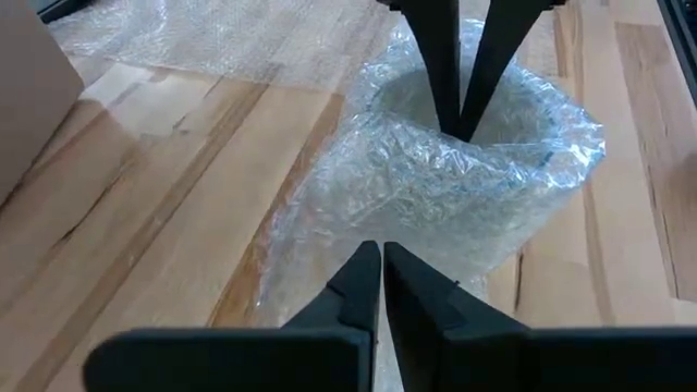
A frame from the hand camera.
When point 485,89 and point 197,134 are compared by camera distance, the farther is point 197,134.
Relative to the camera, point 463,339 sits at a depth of 2 inches.
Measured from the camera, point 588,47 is 15 inches away.
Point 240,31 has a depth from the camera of 17 inches.
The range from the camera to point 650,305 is 8 inches.
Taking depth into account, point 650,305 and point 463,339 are 9 inches apart.
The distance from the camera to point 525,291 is 9 inches.
